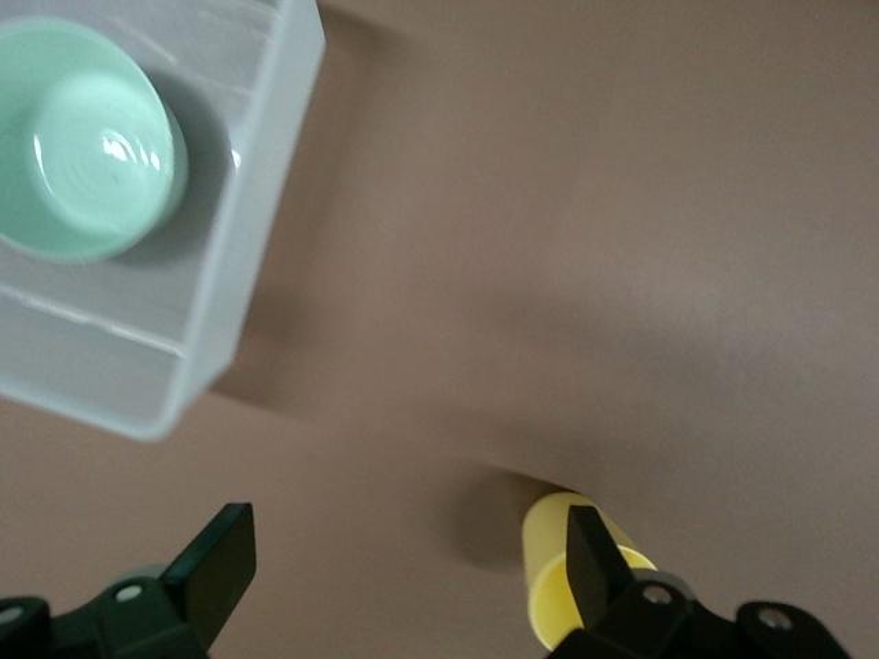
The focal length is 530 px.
Suppose the fingertips of the gripper sit at the origin. Along the camera axes, x forward, y left, z up, where is the yellow cup, in millimetres?
Answer: (136, -73, -98)
